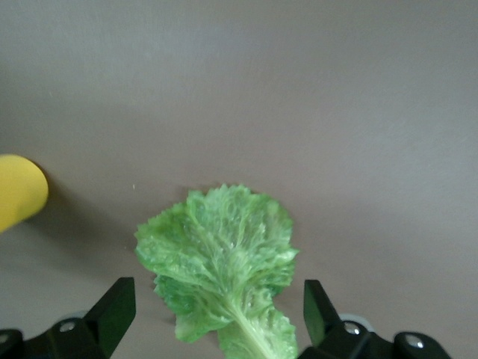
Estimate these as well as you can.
> Which direction, right or left, would the yellow squeeze bottle at pixel 24,186 need to go to end up on the other side of the lettuce at pixel 219,253 as seen by the camera?
Right.
> Suppose the yellow squeeze bottle at pixel 24,186 stays put and the lettuce at pixel 219,253 is blown away from it. Would the lettuce at pixel 219,253 drift to the right in the photo?
Yes.
> Scanning this photo from top to bottom, which do you reach first, the lettuce at pixel 219,253 or the yellow squeeze bottle at pixel 24,186?
The yellow squeeze bottle.
> If the picture loses rows of pixels from its bottom, does the lettuce at pixel 219,253 outlast the yellow squeeze bottle at pixel 24,186?
No.
